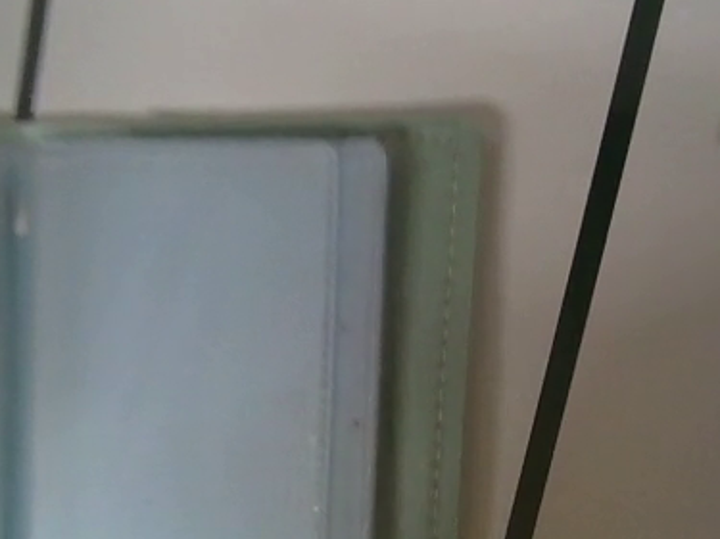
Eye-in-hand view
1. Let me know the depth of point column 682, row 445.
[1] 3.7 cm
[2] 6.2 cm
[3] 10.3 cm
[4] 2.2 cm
[3]
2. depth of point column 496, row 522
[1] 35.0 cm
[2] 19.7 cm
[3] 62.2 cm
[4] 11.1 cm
[4]
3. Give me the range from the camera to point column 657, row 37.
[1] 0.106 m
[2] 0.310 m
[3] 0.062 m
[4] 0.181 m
[1]
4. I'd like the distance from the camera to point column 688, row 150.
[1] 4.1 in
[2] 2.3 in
[1]
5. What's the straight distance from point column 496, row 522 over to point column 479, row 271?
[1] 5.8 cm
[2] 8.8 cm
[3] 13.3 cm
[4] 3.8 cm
[4]
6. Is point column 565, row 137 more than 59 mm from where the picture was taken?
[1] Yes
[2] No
[1]
